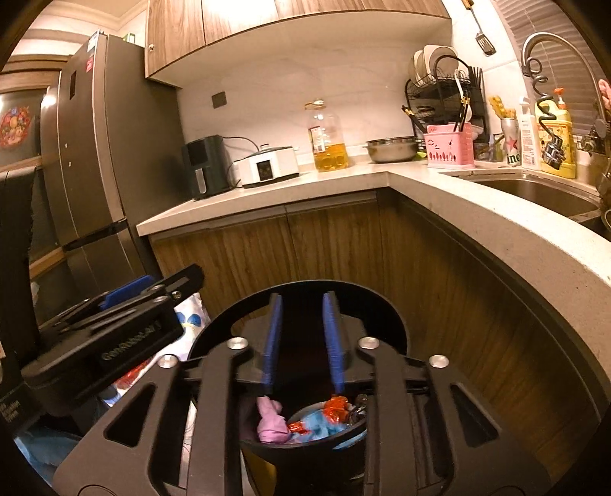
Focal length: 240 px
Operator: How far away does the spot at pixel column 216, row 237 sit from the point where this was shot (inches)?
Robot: 31.3 in
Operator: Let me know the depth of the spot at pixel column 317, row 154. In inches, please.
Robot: 38.8 in
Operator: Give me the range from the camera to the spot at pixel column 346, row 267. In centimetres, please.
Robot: 79.3 cm
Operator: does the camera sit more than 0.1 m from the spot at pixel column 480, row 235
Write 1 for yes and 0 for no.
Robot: 1
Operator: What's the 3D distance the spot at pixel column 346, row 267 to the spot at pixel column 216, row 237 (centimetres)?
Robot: 47.1 cm
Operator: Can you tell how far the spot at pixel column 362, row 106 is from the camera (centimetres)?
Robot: 105.9 cm
